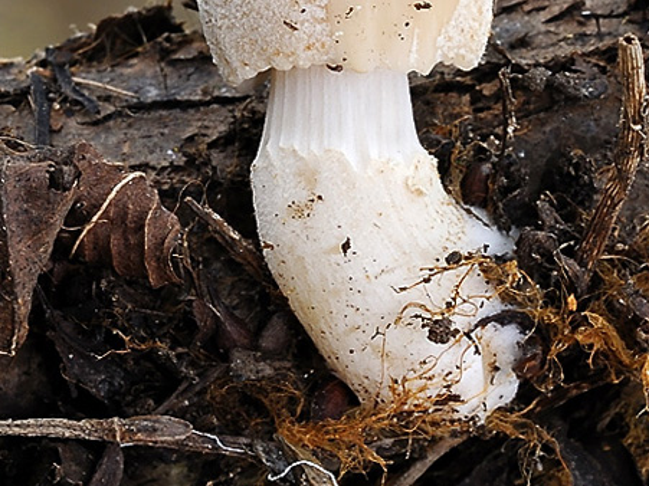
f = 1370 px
Set the gripper width for the twig at pixel (625, 153): how wide is it?
Answer:
The real-world width of the twig at pixel (625, 153) is close to 2 millimeters.
Set the gripper width for the white stem at pixel (379, 246): how wide is it?
Answer:
The real-world width of the white stem at pixel (379, 246) is close to 16 millimeters.
How long is it, the twig at pixel (625, 153)?
Answer:
The span of the twig at pixel (625, 153) along its longest direction is 19 millimeters.
The white stem at pixel (379, 246) — real length?
Answer:
The longest measurement of the white stem at pixel (379, 246) is around 32 millimeters.
